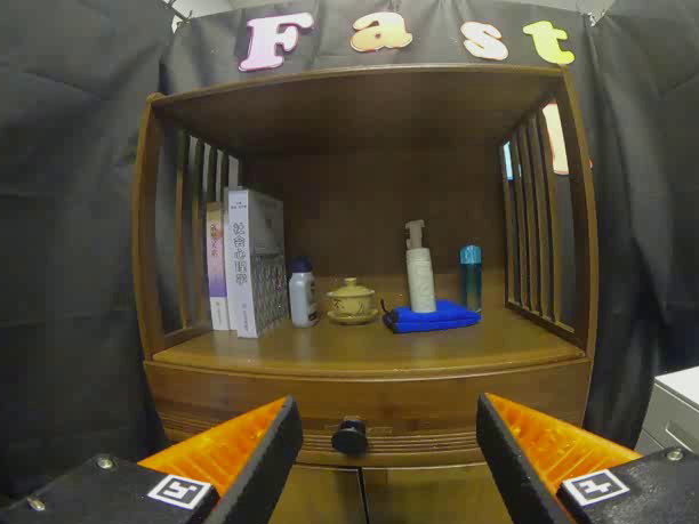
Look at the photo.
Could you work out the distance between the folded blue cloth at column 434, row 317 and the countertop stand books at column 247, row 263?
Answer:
The countertop stand books at column 247, row 263 lies at a distance from the folded blue cloth at column 434, row 317 of about 29.4 cm.
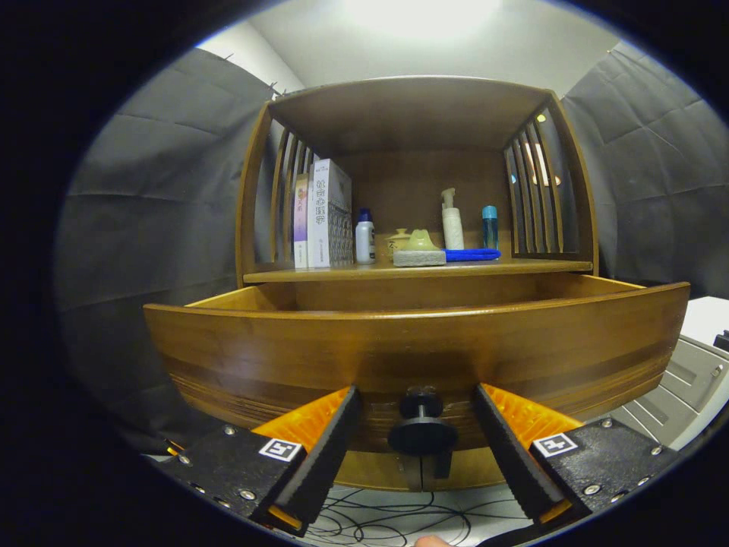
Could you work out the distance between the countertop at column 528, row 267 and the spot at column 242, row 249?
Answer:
The spot at column 242, row 249 lies at a distance from the countertop at column 528, row 267 of about 41.6 cm.
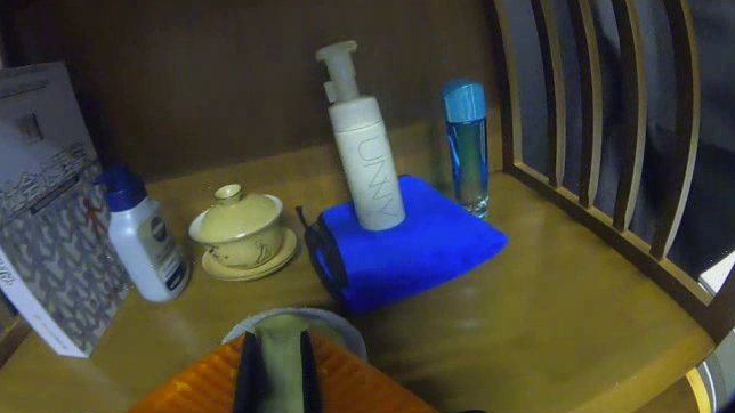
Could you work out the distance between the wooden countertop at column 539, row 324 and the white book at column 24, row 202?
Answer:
The white book at column 24, row 202 lies at a distance from the wooden countertop at column 539, row 324 of about 35.9 cm.
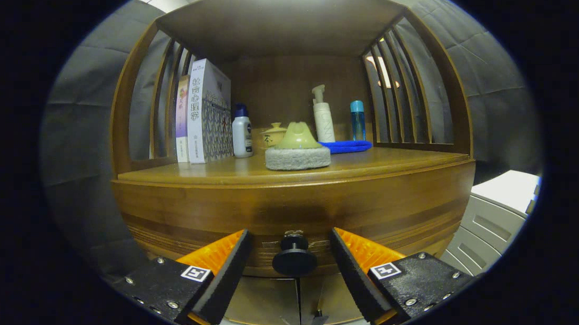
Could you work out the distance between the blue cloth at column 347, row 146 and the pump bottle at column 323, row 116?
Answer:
The pump bottle at column 323, row 116 lies at a distance from the blue cloth at column 347, row 146 of about 12.1 cm.
